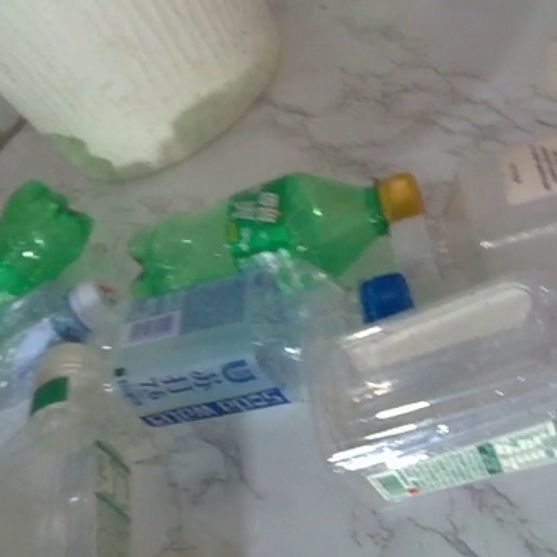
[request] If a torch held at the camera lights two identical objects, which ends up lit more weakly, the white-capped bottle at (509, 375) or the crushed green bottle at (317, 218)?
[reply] the crushed green bottle
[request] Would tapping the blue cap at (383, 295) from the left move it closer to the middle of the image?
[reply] no
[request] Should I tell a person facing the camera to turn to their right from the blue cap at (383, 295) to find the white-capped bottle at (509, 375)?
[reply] no
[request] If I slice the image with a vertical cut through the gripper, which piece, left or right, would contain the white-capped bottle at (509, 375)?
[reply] right
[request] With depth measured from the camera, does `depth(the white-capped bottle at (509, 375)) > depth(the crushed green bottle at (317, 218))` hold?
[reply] no
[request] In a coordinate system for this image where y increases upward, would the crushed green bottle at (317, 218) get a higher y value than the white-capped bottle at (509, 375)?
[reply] yes
